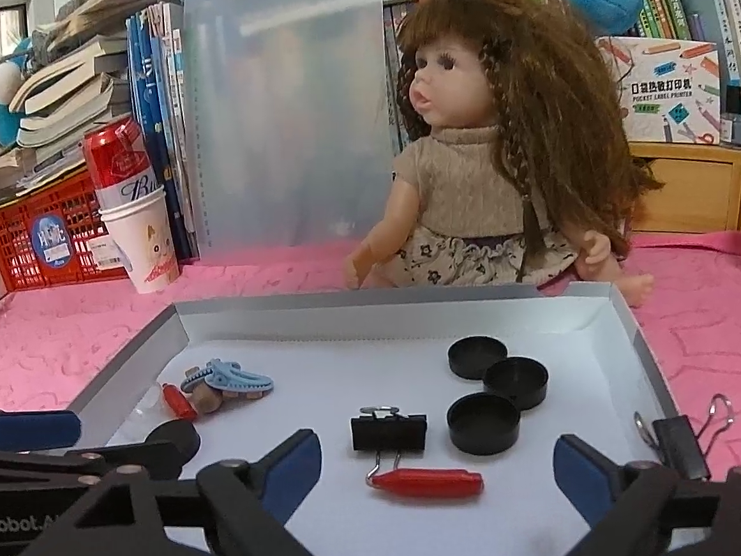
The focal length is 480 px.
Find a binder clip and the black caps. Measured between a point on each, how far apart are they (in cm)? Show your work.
Binder clip: at (389, 432), depth ≈ 21.0 cm
Black caps: at (484, 424), depth ≈ 21.6 cm
Difference across the image ≈ 4.4 cm
Depth difference = 21.6 - 21.0 = 0.6 cm
Straight-line distance = √(difference across the image² + depth difference²) = √(4.4² + 0.6²) = 4.4 cm
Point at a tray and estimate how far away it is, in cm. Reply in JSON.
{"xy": [646, 352], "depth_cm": 21.4}
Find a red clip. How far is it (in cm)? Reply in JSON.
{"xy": [429, 483], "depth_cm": 18.5}
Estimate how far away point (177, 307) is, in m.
0.308
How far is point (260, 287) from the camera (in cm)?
41.0
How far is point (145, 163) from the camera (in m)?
0.384
